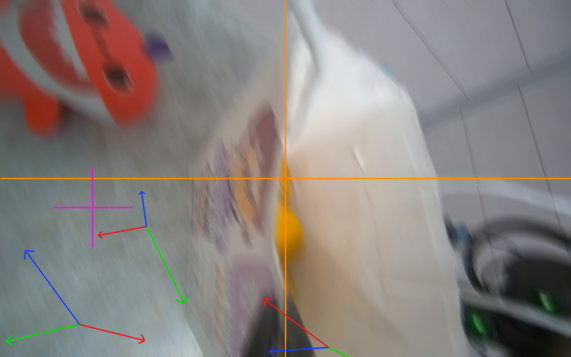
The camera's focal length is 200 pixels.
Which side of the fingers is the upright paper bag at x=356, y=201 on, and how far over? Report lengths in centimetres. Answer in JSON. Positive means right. {"right_cm": 8.8}
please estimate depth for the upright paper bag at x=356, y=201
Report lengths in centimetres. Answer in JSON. {"value_cm": 22.3}
